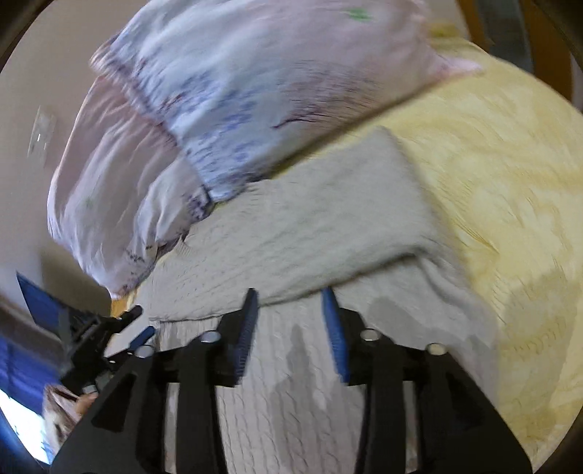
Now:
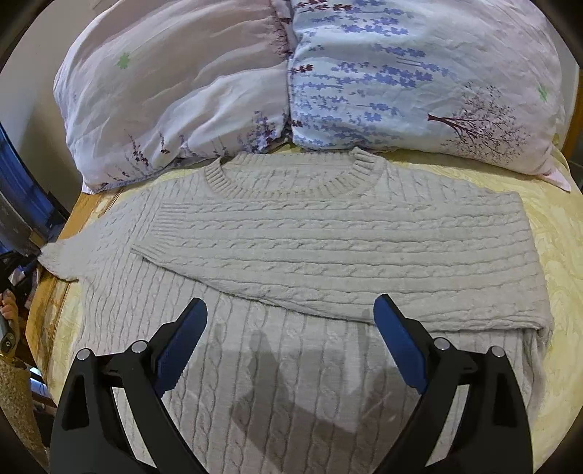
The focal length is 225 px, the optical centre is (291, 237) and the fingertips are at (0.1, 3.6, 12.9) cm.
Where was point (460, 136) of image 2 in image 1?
[310, 121]
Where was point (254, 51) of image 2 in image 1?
[158, 157]
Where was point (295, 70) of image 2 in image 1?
[186, 155]
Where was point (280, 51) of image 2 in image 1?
[172, 146]
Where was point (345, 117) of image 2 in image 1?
[226, 169]
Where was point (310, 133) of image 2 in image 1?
[219, 191]
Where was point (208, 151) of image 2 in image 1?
[173, 234]
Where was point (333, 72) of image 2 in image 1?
[201, 145]
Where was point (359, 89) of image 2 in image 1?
[222, 145]
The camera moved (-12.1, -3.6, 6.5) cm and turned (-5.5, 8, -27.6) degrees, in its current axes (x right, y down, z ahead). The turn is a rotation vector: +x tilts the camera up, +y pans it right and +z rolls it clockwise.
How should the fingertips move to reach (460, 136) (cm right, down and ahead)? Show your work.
In image 1: (310, 121)
Lens distortion: too large to triangulate
Estimated depth ≈ 16.9 cm
Right of the camera ≈ 17.8 cm
Down from the camera ≈ -10.6 cm
From the fingertips = (right, down, depth) − fingertips = (17.8, -10.6, 16.9) − (0.1, 3.6, 12.9) = (17.7, -14.2, 4.0) cm
Would closing now pinch that exact spot? no
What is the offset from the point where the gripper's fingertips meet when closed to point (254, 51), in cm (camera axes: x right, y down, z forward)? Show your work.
In image 1: (158, 157)
Lens distortion: too large to triangulate
Estimated depth ≈ 19.3 cm
Right of the camera ≈ -4.4 cm
Down from the camera ≈ -21.8 cm
From the fingertips = (right, down, depth) − fingertips = (-4.4, -21.8, 19.3) − (0.1, 3.6, 12.9) = (-4.5, -25.4, 6.4) cm
Would closing now pinch that exact spot? no
